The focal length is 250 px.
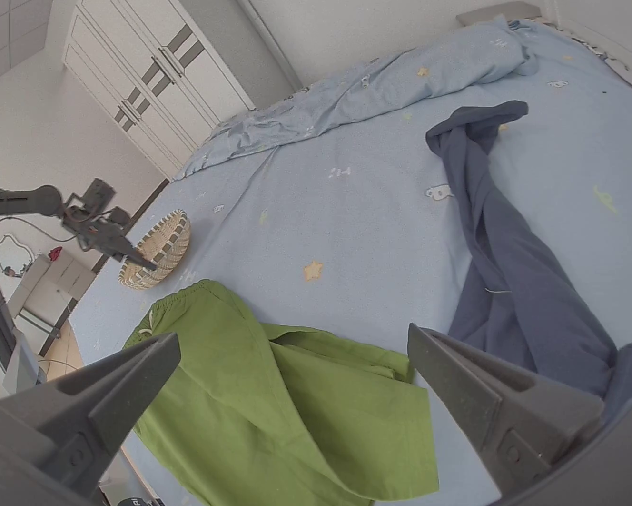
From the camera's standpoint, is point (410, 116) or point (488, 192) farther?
point (410, 116)

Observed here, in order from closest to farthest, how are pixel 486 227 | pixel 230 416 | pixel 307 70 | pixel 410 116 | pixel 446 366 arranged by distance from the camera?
pixel 446 366 < pixel 486 227 < pixel 230 416 < pixel 410 116 < pixel 307 70

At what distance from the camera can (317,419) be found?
0.763ft

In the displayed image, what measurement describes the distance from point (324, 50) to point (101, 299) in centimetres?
184.8

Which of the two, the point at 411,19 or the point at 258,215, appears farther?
the point at 411,19

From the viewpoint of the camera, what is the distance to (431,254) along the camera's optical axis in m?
0.31

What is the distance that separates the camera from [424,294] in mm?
287

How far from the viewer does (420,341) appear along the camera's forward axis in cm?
9.0

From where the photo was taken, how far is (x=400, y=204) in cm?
38.5

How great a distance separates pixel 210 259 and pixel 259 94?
1234 mm

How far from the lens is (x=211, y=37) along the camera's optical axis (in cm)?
95.3

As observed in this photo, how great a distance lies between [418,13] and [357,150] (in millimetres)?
1242

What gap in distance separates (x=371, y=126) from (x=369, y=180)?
225mm

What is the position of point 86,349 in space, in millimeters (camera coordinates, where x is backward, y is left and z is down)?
(-578, 714, 342)

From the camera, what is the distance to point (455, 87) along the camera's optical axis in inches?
18.83

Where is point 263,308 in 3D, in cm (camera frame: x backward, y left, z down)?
(-39.1, 8.3, 9.0)

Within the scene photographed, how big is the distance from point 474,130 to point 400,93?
29.7 cm

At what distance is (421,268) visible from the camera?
1.006 ft

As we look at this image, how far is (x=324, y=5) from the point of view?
1.03 meters

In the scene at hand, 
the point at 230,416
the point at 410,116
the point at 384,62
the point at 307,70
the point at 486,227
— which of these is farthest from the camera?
the point at 307,70

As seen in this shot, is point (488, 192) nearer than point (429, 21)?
Yes

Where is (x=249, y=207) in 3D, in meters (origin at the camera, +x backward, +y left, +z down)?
(-0.613, 0.173, -0.117)

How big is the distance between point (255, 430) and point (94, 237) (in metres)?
0.43
